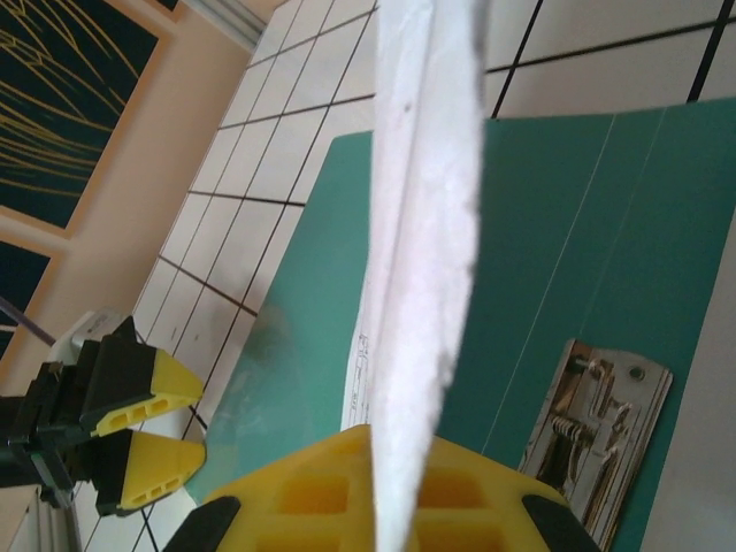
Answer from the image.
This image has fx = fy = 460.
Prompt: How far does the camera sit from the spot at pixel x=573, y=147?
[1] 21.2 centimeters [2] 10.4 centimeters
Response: 1

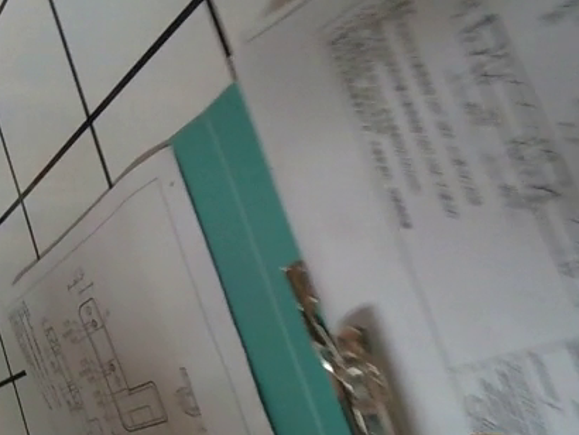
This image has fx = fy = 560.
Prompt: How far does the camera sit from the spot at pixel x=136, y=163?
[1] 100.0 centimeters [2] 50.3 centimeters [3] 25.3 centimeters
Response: 3

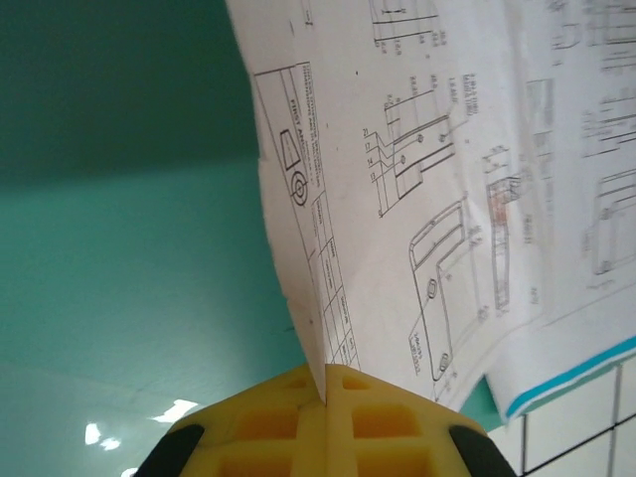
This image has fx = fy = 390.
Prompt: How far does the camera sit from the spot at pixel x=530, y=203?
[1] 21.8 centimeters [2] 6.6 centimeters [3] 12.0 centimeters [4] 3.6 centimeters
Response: 1

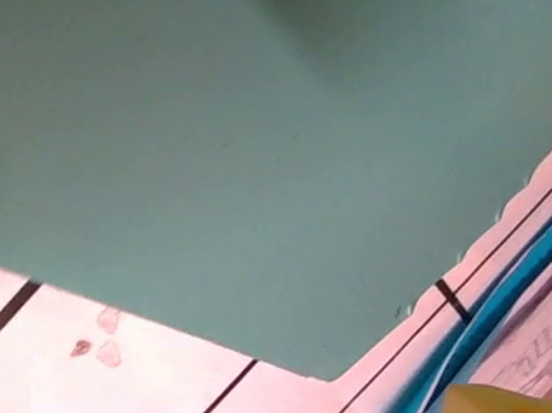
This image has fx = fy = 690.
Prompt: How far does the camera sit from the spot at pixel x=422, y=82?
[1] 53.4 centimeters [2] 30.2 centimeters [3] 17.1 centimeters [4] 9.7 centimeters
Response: 3

